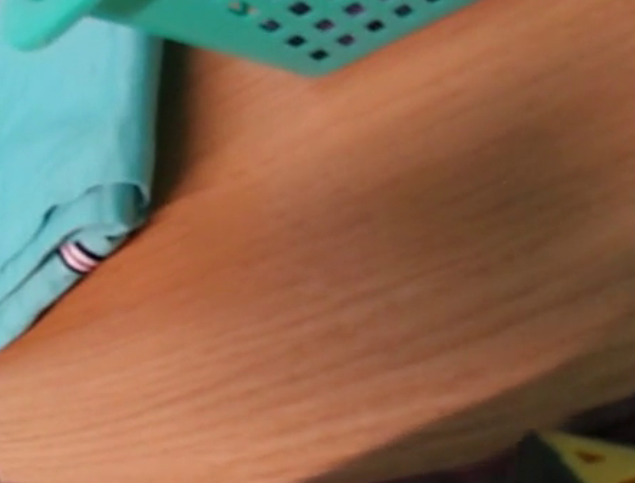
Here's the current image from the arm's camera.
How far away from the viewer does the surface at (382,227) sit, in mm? Maybe 181 mm.
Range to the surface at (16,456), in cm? It's roughly 25.8 cm from the lens.
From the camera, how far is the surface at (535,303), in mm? The camera is 148 mm from the surface at (535,303).
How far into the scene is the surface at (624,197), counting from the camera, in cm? Roughly 14.1 cm from the viewpoint.
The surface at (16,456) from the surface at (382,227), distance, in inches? The distance is about 8.5 in.
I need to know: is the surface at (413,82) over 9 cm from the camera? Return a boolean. True
